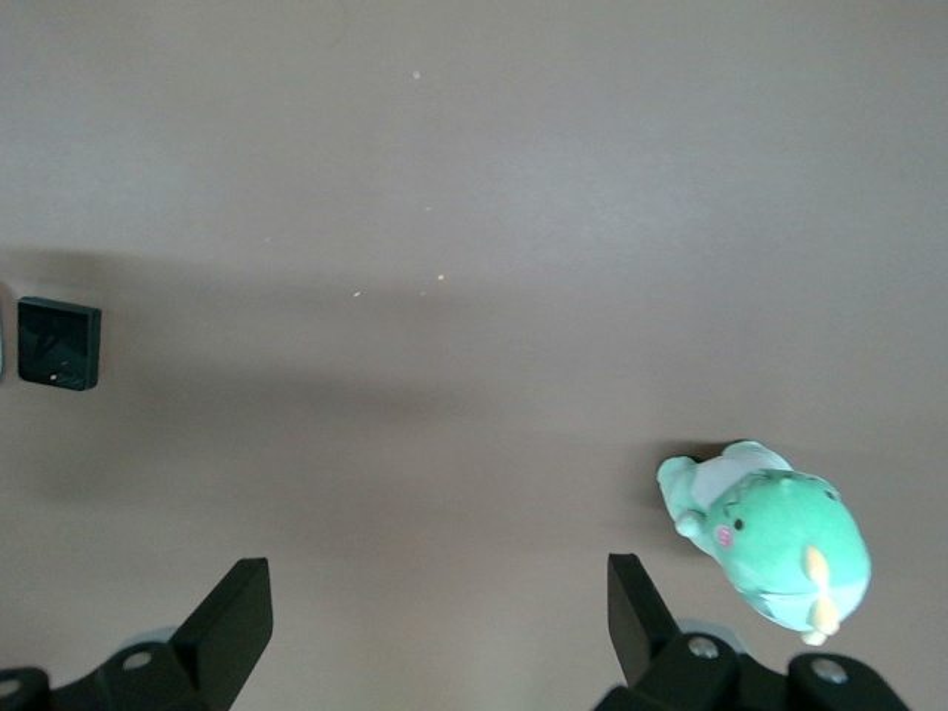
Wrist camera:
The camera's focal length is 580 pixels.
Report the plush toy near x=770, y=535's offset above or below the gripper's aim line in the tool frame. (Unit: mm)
down 89
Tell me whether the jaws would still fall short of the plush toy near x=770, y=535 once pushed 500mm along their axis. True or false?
False
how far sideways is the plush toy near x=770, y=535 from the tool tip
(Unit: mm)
right 215
